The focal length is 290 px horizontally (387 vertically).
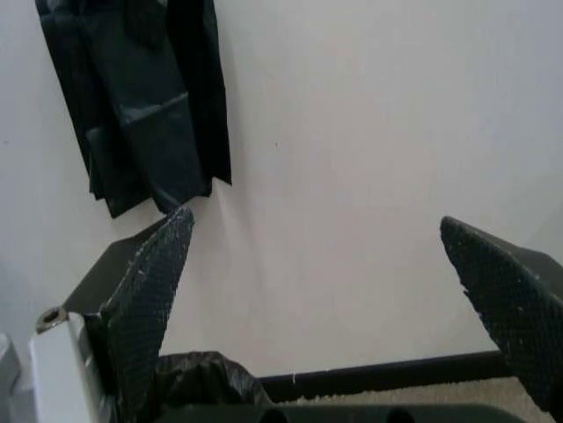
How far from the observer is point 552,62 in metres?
0.47

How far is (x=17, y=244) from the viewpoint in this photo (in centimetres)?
57.3

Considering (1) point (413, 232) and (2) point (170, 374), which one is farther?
(1) point (413, 232)

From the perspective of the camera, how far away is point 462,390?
2.015ft

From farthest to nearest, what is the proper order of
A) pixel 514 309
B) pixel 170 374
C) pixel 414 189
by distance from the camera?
pixel 414 189 > pixel 170 374 > pixel 514 309

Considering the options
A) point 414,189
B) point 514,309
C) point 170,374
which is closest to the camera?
point 514,309

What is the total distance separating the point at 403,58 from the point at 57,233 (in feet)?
2.29

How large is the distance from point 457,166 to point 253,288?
42.9 centimetres

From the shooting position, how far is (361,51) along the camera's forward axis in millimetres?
477

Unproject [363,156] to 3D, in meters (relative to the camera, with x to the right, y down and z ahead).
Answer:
(0.157, -0.077, 0.521)

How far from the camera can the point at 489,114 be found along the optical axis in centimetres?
49.8

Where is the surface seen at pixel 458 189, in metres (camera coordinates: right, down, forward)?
(0.341, -0.034, 0.532)

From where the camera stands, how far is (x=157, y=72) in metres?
0.45

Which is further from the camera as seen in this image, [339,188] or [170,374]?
[339,188]

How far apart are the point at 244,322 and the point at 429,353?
410mm

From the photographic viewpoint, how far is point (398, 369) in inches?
24.66

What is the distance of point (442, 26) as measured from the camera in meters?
0.47

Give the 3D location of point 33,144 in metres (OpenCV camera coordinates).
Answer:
(-0.451, -0.094, 0.524)

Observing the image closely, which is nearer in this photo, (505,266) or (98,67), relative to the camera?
(505,266)

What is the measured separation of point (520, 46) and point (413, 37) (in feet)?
0.59

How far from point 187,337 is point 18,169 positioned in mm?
404

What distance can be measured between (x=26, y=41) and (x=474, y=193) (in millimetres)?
820

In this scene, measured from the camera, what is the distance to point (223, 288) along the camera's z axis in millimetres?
593
